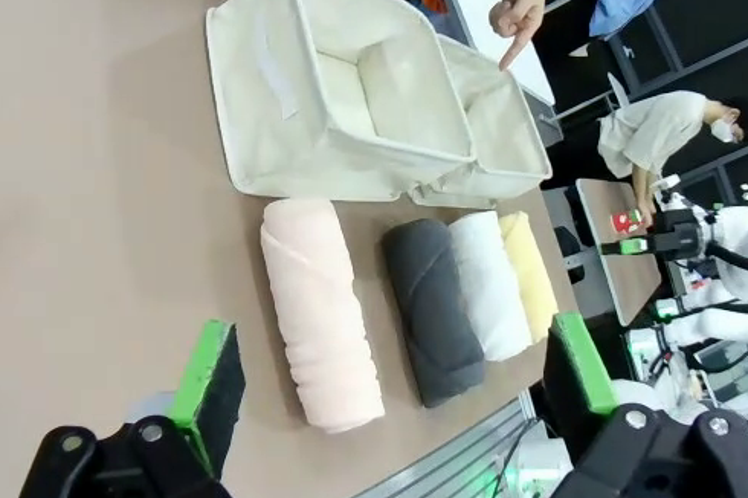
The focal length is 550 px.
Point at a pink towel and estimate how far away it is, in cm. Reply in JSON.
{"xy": [319, 312], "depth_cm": 47.6}
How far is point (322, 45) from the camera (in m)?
0.709
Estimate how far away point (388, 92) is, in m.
0.752
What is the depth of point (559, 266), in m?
1.167
